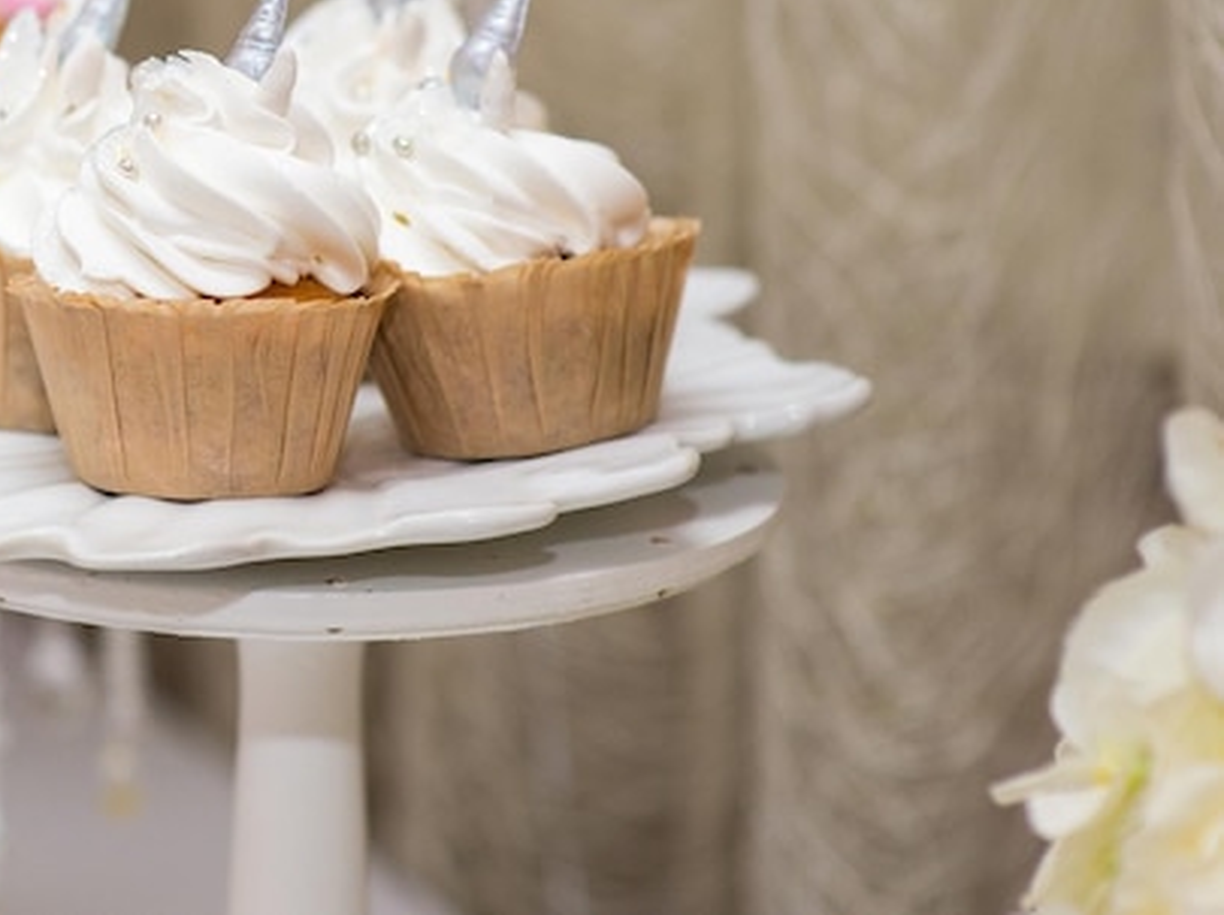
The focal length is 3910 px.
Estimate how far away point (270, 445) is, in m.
0.708
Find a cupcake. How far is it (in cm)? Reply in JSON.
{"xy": [207, 282], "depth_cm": 70.7}
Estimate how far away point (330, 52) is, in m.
0.811
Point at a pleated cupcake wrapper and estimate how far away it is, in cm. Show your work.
Position in the image: (204, 388)
Endpoints: (49, 385), (355, 391)
Span in the image = √((355 - 49)² + (391 - 385)²) = 306 px
True span ≈ 5.5 cm
Depth = focal length · true span / span in the image = 3910 · 5.5 / 306 = 70.3 cm
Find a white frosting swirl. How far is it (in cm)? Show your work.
Position in the image: (210, 194)
Endpoints: (43, 221), (352, 179)
Span in the image = √((352 - 43)² + (221 - 179)²) = 312 px
True span ≈ 5.7 cm
Depth = focal length · true span / span in the image = 3910 · 5.7 / 312 = 71.4 cm
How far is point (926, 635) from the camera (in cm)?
89.4
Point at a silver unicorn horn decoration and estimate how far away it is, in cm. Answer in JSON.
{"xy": [494, 37], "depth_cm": 74.7}
